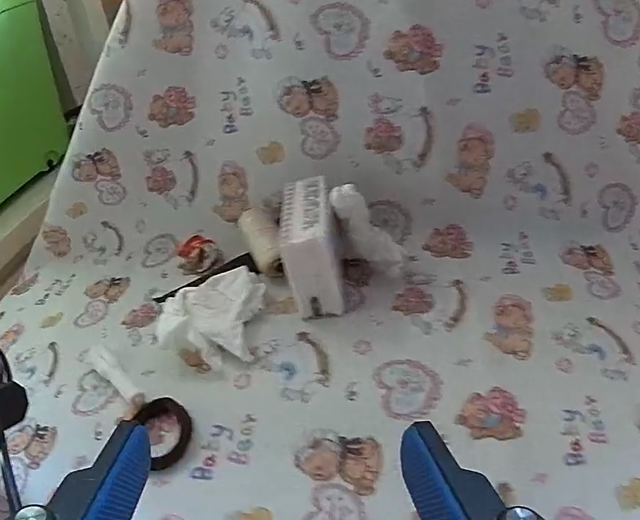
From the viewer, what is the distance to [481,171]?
0.27 metres

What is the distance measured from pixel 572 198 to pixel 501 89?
0.291ft

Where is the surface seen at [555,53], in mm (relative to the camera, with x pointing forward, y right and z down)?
(218, 139, -123)

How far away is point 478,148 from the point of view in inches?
10.41

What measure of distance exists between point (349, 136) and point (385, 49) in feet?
0.20

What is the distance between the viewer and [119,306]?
27.9 centimetres

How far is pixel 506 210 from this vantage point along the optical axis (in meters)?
0.28

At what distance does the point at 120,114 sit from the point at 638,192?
0.36 m

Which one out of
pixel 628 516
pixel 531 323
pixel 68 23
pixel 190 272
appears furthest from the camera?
pixel 68 23

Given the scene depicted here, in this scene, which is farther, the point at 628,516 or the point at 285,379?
the point at 285,379

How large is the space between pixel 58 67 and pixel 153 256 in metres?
0.38

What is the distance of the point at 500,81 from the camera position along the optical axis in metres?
0.24

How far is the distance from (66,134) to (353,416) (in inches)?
19.47

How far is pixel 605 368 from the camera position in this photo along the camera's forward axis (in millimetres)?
195

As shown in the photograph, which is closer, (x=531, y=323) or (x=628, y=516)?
(x=628, y=516)

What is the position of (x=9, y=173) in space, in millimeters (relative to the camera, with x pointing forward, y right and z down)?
(402, -334, -105)

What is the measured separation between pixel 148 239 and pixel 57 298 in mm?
85

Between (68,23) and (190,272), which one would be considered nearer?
(190,272)

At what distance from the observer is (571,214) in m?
0.27

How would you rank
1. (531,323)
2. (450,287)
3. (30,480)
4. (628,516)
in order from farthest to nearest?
(450,287)
(531,323)
(30,480)
(628,516)

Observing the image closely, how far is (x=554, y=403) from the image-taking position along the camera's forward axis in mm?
185

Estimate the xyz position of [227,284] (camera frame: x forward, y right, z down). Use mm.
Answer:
(263, -54, 14)

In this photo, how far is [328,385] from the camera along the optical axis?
21.1 cm
